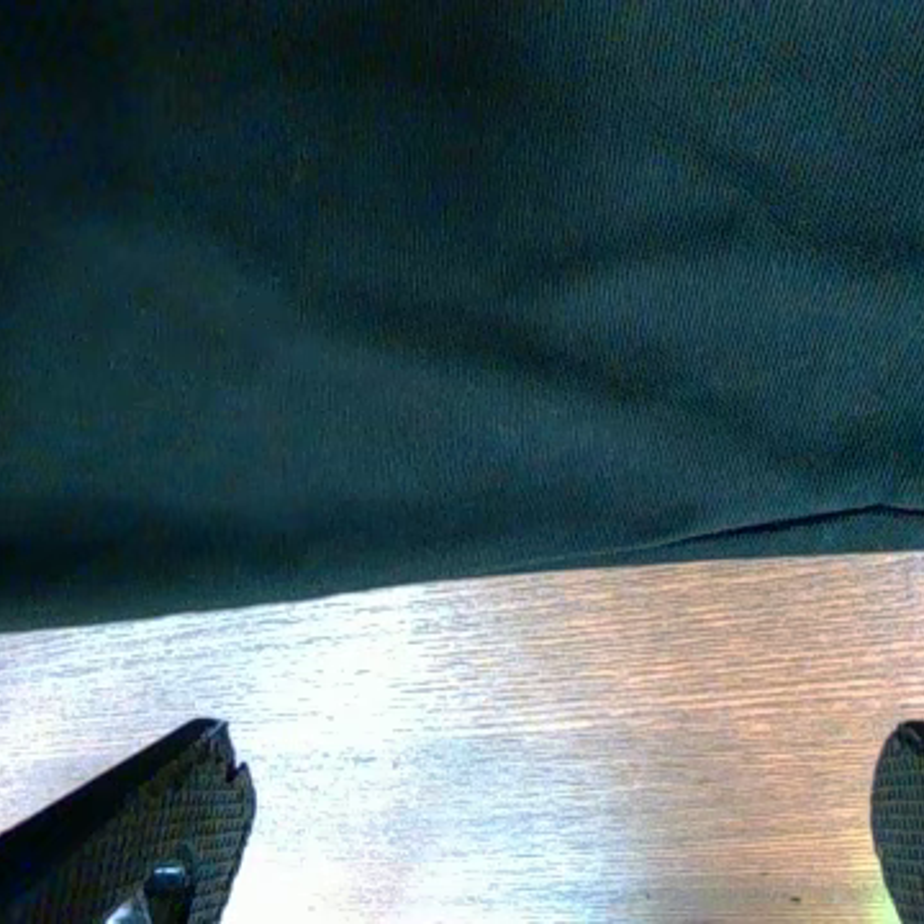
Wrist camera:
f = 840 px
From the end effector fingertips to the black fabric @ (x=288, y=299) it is 11.7 centimeters.
